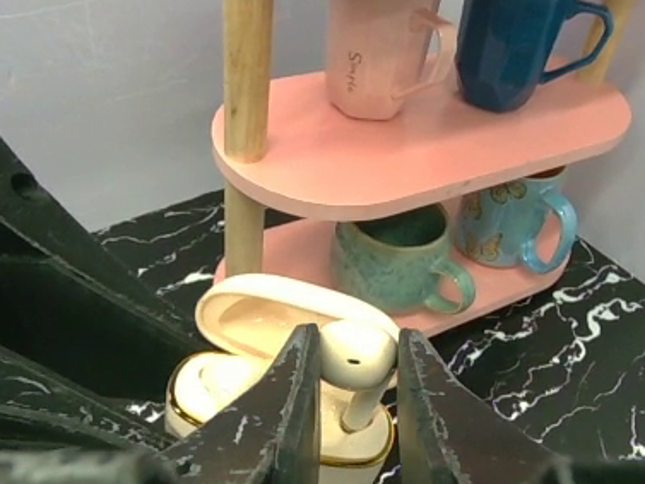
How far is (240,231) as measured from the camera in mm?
520

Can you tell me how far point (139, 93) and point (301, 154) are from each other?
10.58 inches

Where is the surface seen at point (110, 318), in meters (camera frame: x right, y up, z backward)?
(-0.051, -0.019, -0.165)

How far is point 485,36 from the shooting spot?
521 mm

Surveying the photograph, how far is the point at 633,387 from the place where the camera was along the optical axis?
60.3 cm

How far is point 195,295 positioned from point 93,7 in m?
0.273

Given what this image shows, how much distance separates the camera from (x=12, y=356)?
0.145 meters

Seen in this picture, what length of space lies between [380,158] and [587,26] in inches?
9.19

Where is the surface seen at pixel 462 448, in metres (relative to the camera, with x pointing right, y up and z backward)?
(0.017, -0.025, -0.080)

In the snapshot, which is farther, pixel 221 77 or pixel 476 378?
pixel 221 77

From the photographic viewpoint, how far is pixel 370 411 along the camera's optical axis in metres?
0.152

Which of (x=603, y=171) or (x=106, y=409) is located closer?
(x=106, y=409)

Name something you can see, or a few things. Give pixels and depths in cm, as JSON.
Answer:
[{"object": "open case", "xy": [348, 466], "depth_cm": 15.5}]

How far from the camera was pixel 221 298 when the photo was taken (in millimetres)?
164

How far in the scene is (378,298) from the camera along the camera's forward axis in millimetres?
577

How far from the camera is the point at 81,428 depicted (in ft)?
0.461

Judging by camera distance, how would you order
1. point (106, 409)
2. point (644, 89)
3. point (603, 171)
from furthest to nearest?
point (603, 171), point (644, 89), point (106, 409)

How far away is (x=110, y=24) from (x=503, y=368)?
1.573 feet
